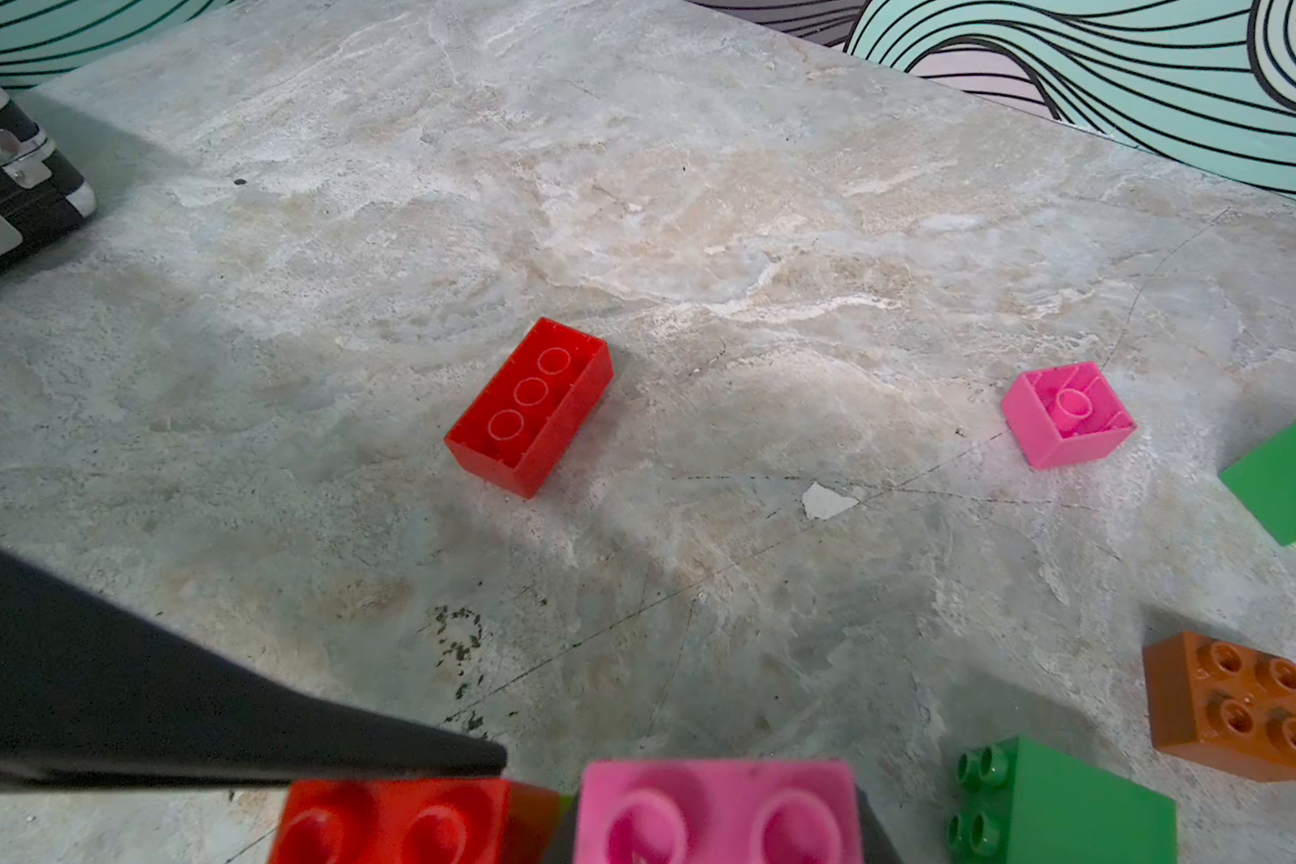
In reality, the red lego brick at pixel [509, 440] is 1.5in wide.
